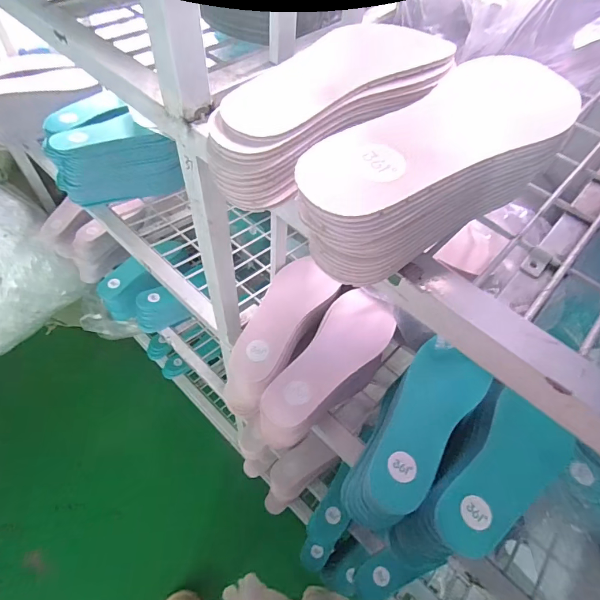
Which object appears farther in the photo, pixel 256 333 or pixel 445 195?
pixel 256 333

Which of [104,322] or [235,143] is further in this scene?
[104,322]

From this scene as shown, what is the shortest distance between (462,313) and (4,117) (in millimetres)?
930

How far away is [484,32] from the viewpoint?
28.9cm

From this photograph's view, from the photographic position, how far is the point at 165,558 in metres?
1.436

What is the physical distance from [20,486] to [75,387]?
0.368m

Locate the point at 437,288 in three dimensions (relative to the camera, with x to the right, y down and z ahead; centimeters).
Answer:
(7.6, -0.6, 21.6)

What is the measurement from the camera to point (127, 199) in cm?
69.9

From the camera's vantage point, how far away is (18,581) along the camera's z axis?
128.4 cm

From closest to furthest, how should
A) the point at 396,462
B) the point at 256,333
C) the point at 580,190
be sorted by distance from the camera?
the point at 580,190
the point at 396,462
the point at 256,333

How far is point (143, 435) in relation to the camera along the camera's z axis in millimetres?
1596

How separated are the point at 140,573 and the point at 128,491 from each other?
0.283m

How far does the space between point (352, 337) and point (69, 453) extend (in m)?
1.504

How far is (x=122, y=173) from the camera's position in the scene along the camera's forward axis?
2.192 feet

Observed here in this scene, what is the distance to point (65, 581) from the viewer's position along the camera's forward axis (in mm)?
1330

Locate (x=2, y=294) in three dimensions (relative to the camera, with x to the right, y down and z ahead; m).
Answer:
(-0.699, -0.013, 0.919)

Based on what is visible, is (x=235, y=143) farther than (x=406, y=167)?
Yes

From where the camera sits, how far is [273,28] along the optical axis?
0.295 meters

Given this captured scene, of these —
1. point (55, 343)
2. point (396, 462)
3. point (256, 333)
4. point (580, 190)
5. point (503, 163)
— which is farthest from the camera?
point (55, 343)

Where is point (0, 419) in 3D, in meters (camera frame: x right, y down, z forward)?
(-1.080, 0.431, 1.408)

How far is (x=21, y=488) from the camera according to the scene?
1.385 metres

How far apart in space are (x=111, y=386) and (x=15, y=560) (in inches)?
24.42

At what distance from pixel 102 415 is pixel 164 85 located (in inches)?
62.73
